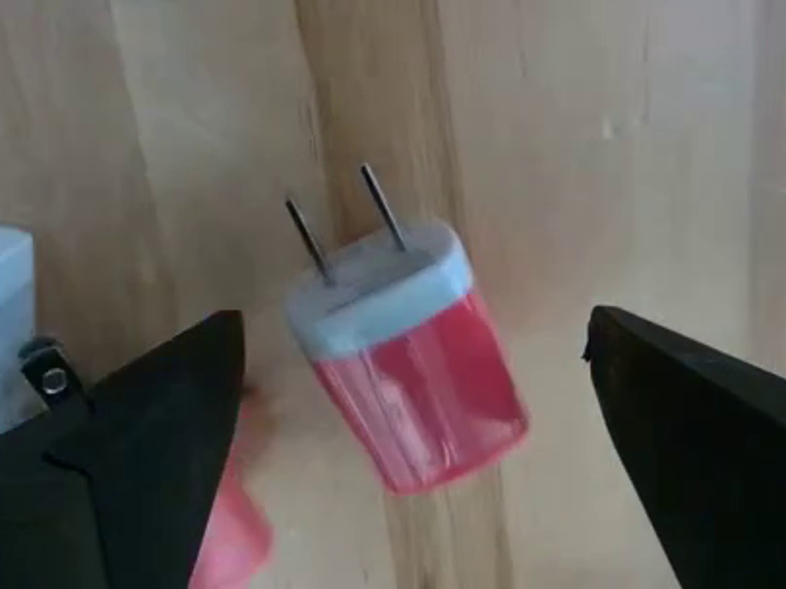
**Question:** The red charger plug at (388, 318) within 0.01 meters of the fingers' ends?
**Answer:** No.

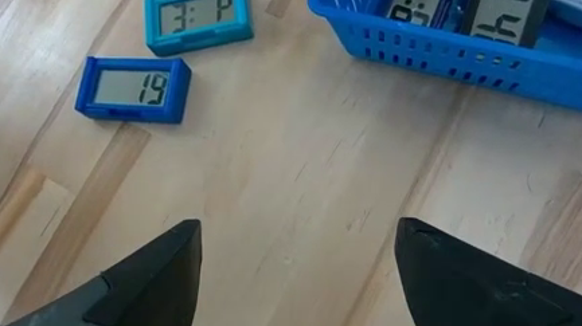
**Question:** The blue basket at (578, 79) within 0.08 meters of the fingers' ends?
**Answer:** No.

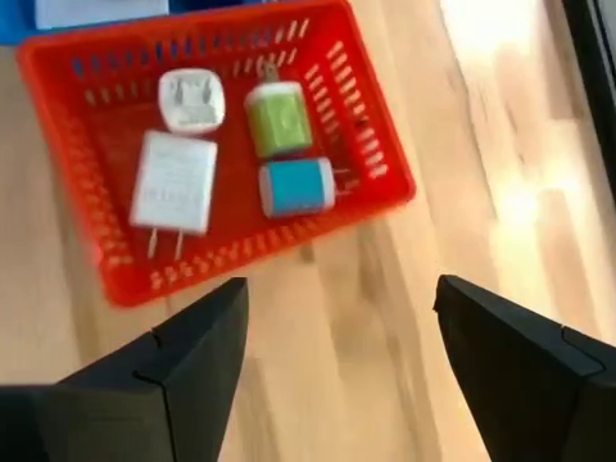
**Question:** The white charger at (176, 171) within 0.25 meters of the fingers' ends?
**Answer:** Yes.

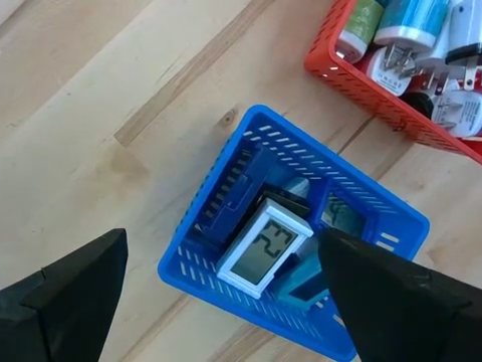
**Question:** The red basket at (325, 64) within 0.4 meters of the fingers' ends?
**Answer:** Yes.

